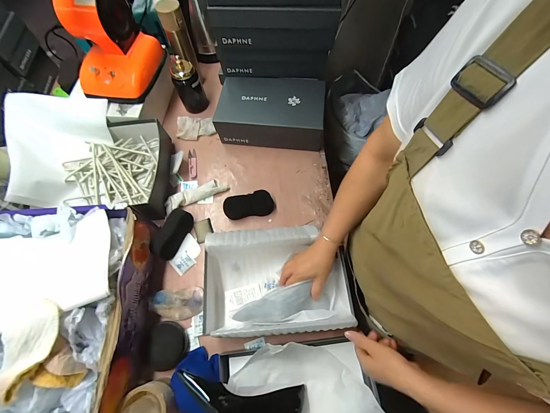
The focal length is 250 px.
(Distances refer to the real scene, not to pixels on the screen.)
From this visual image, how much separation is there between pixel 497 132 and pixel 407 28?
920mm

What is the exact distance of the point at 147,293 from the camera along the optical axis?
56.0 cm

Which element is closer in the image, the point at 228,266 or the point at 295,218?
the point at 228,266

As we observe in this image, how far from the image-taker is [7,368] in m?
0.360

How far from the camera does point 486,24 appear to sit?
18.7 cm

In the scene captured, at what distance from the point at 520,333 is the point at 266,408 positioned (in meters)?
0.429

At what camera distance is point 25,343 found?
0.378 meters

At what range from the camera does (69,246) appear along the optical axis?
0.495 meters

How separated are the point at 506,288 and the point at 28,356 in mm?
603

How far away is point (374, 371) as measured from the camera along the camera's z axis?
41.9cm

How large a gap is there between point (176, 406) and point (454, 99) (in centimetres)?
64.9

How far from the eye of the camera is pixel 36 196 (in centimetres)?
59.1

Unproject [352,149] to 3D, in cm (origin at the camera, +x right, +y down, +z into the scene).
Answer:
(27.4, -20.2, 87.6)

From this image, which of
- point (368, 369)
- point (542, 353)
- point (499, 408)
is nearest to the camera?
point (542, 353)

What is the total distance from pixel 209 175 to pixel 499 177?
24.93 inches

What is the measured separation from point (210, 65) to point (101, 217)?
652 millimetres

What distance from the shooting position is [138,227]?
0.560m

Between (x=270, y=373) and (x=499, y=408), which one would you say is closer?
(x=499, y=408)

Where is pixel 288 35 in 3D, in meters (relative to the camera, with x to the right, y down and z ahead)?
(0.031, -0.406, 0.591)

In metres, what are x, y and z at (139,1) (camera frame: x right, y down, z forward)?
(-0.421, -0.635, 0.771)

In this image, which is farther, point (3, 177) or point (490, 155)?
point (3, 177)

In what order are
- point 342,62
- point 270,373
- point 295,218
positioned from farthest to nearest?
1. point 342,62
2. point 295,218
3. point 270,373

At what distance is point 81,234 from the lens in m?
0.497
